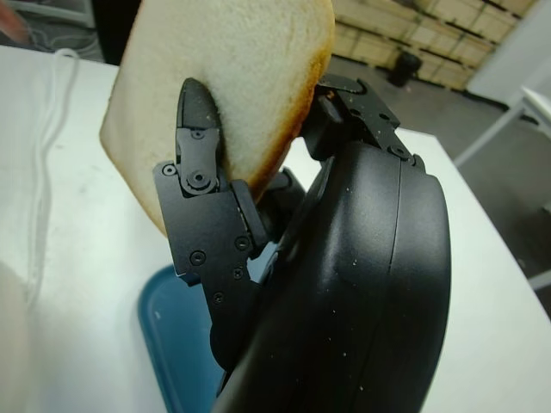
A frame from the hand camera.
Where along the depth axis is the spot at 76,313, counting from the camera?
1. 0.20 metres
2. 0.30 metres
1
Depth estimate for the spot at 68,153, please.
1. 0.17 metres
2. 0.07 metres
3. 0.27 metres
4. 0.11 metres
3
Measured from the camera, is the spot at 101,261 farther than the spot at 503,317?
1. Yes
2. No
2
Tell me how far into the scene the spot at 523,54 sits, measured from the camera.
1. 1.19 metres
2. 2.22 metres
3. 4.13 metres
4. 0.64 metres
2
Along the viewing direction, how far away is the spot at 537,22?
1. 2.01 metres
2. 2.84 metres
1
What depth does the camera see the spot at 487,58 at?
1. 0.88 metres
2. 1.42 metres
3. 3.71 metres
4. 2.30 metres
4
